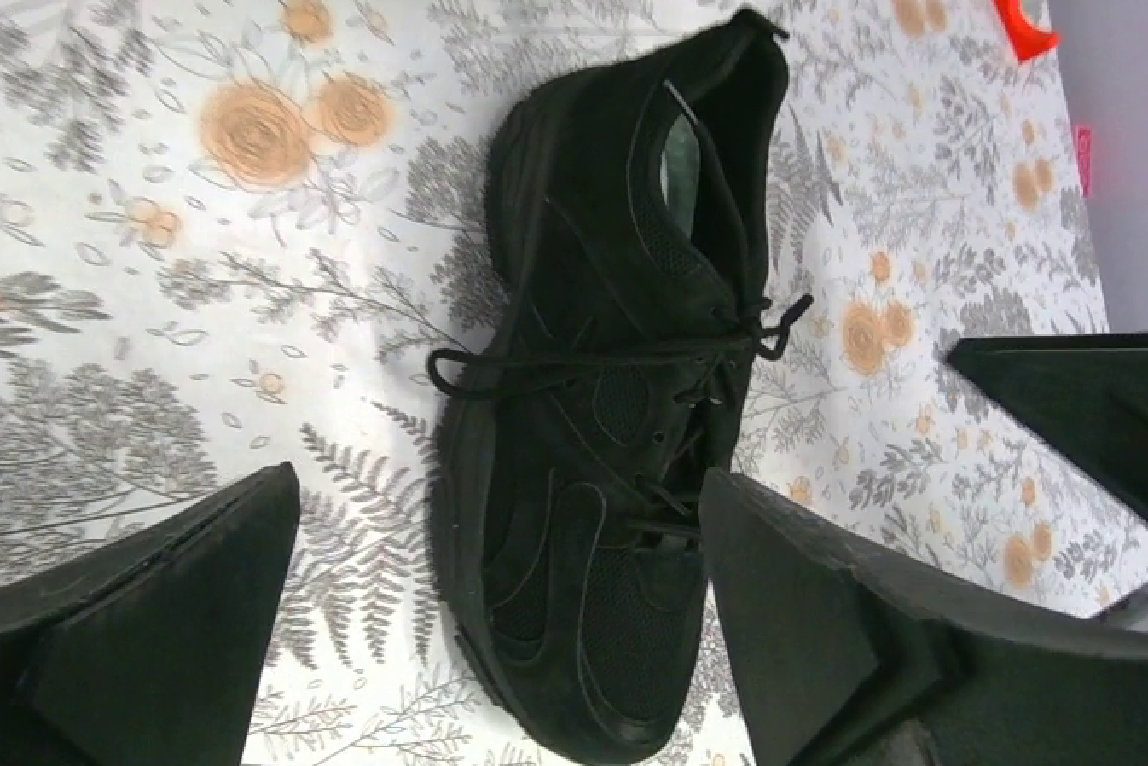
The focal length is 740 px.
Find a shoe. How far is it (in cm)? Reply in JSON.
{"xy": [594, 406], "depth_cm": 24.4}
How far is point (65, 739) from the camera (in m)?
0.073
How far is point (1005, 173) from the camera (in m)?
0.580
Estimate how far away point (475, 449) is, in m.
0.269
